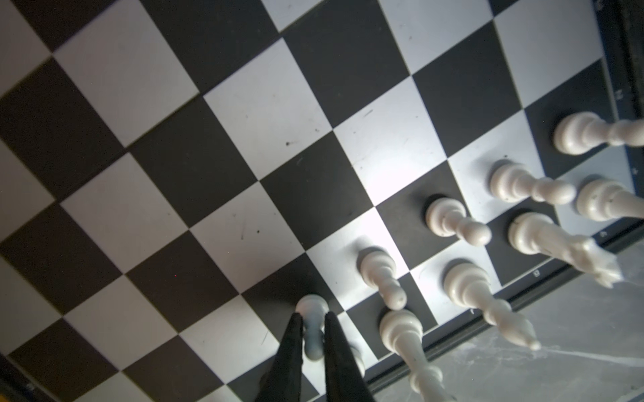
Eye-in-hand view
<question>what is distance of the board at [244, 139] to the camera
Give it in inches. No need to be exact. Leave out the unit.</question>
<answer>3</answer>
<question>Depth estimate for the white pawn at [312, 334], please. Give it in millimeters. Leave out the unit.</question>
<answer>88</answer>
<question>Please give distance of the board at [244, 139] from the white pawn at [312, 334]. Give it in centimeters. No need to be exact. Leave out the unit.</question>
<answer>8</answer>
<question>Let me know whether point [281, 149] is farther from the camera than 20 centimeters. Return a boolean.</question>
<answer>False</answer>
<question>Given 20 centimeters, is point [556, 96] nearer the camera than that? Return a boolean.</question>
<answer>True</answer>
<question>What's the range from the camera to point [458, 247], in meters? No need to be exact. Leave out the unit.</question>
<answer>0.10</answer>
